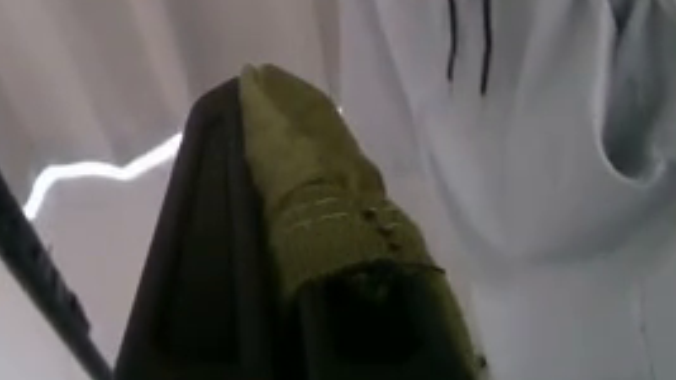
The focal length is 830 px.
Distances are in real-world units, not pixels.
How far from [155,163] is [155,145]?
0.034 metres

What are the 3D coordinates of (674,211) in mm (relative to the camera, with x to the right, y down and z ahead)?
(195, 11, 532)

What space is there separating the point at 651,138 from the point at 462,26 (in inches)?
7.04

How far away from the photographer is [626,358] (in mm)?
692

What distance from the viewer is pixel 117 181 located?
5.039 ft

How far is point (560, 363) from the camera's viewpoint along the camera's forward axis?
774 mm

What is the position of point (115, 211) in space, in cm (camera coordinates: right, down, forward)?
(-41.6, 4.3, 149.9)

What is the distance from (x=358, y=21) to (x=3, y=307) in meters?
0.922

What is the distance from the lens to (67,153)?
1505 millimetres

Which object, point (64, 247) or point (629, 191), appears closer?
point (629, 191)

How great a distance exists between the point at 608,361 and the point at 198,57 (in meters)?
0.886

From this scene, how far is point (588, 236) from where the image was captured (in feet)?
1.955

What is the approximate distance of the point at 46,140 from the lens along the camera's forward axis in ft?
4.830

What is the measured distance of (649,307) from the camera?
0.624 metres

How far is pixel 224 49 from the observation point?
4.586 ft

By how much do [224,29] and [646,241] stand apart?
93.3 centimetres

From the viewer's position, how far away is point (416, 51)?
702 mm

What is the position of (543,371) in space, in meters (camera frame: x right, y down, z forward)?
(0.180, 0.163, 0.807)

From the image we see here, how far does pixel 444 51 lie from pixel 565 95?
16.9 cm
